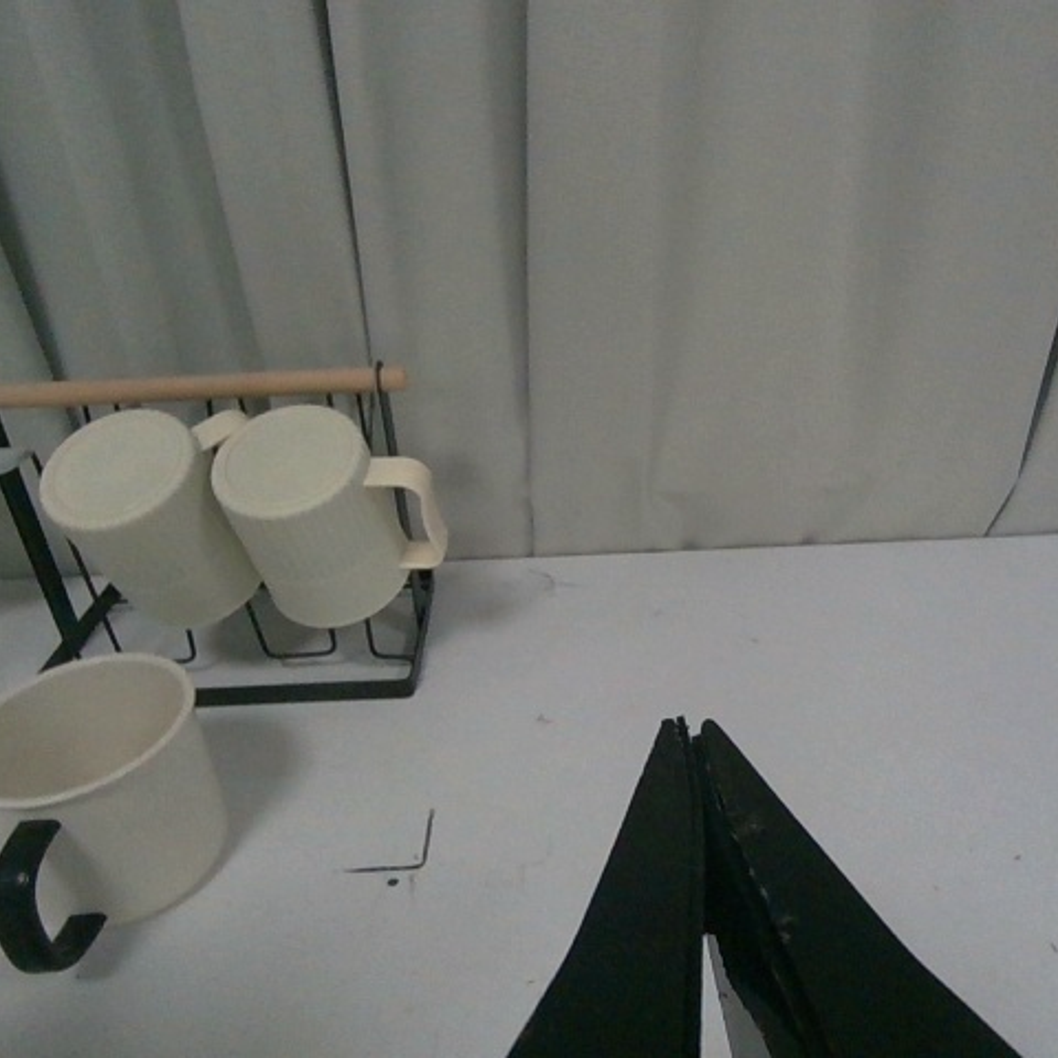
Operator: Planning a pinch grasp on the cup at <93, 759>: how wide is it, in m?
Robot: 0.082 metres
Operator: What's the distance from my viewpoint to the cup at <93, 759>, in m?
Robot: 0.422 metres
